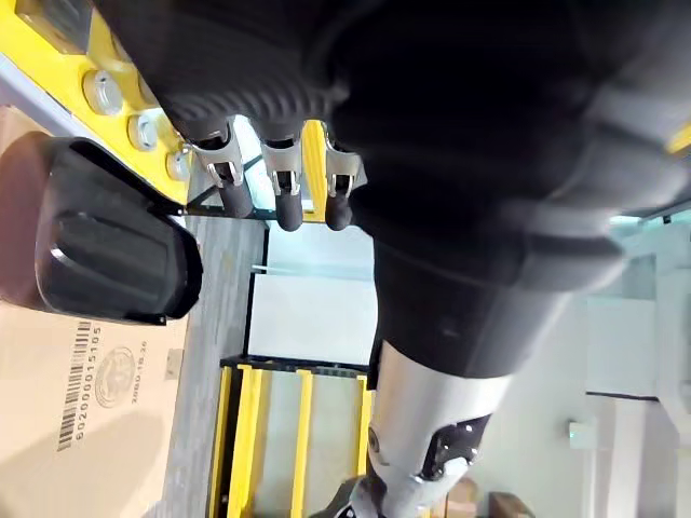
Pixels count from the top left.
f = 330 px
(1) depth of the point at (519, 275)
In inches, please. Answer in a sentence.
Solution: In this image, the depth of the point at (519, 275) is roughly 3.7 inches.
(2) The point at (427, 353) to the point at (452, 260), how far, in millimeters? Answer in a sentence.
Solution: The vector from the point at (427, 353) to the point at (452, 260) has a length of 44 millimeters.
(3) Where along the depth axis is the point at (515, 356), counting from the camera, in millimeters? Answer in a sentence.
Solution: Measured from the camera, the point at (515, 356) is 115 millimeters away.
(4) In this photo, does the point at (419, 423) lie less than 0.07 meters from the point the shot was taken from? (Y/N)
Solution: N
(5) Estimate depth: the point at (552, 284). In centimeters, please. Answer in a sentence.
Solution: The point at (552, 284) lies at roughly 10.1 centimeters from the camera.
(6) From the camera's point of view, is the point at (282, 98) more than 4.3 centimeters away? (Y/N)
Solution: Y
